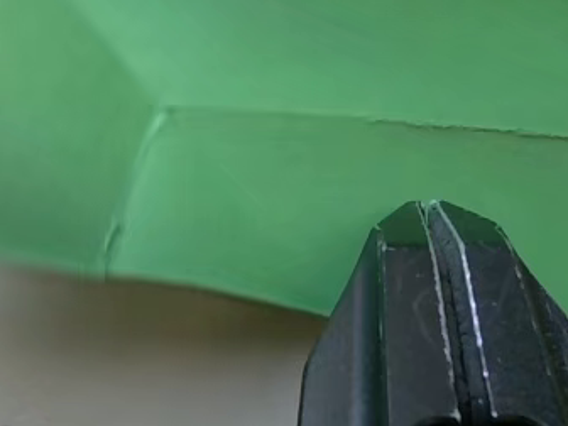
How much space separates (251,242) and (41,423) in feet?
0.115

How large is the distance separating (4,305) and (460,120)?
0.073 meters

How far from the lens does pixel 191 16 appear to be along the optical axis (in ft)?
0.381

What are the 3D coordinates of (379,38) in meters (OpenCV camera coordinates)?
(0.017, -0.032, 0.118)

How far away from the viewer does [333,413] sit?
61mm

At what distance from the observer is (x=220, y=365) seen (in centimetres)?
9.0

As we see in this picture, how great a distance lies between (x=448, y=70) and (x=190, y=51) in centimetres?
4.4

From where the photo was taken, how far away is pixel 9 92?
10.2 centimetres

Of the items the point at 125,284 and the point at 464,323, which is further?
the point at 125,284

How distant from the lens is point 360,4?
122mm

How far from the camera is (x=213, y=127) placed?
0.104m

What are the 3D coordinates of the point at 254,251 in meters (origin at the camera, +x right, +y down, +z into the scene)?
(-0.004, 0.005, 0.095)

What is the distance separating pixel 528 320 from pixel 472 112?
0.053m

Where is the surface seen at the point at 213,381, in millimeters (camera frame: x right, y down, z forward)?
(-9, 22, 90)

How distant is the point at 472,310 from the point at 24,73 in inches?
2.97

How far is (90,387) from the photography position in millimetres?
92

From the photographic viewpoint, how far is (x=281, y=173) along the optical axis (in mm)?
102

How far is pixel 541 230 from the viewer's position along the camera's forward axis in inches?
3.90

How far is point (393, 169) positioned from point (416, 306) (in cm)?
4.0

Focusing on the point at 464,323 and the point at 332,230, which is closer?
the point at 464,323

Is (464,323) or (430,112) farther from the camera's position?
(430,112)
